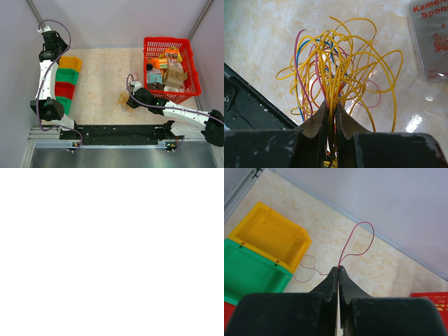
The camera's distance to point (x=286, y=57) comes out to 28.6 centimetres.
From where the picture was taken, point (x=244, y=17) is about 32.7 centimetres away.
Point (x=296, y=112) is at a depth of 28.2 centimetres.
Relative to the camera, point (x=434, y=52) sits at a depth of 17.0 centimetres.
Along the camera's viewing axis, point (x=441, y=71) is 16.8 centimetres out.
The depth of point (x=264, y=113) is 31.1 centimetres.
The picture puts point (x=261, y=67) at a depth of 31.2 centimetres.
